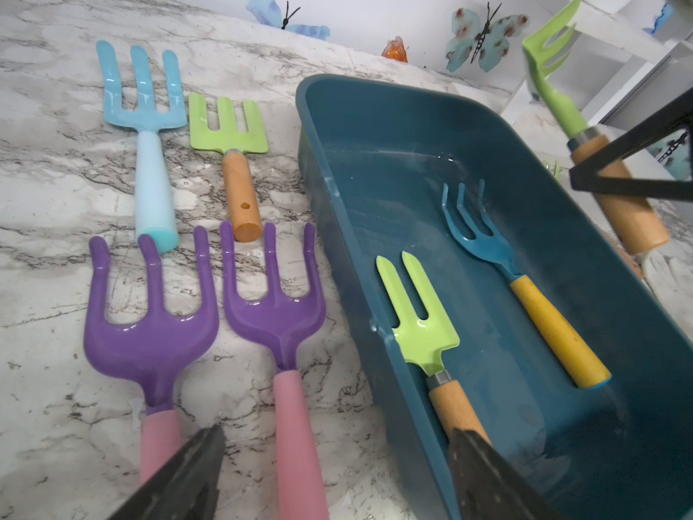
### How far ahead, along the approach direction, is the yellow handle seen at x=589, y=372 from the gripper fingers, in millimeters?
Roughly 113 mm

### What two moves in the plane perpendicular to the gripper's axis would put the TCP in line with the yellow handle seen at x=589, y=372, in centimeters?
Right by 20 cm and down by 8 cm

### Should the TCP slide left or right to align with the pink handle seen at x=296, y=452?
Left

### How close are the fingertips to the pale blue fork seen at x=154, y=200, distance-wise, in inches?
Roughly 7 in

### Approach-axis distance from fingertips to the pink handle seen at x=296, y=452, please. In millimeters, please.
Roughly 37 mm

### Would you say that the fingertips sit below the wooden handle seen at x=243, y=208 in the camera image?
Yes

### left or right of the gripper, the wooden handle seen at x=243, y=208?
Left

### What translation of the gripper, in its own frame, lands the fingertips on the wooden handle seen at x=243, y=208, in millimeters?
Left by 69 mm, up by 26 mm and forward by 160 mm

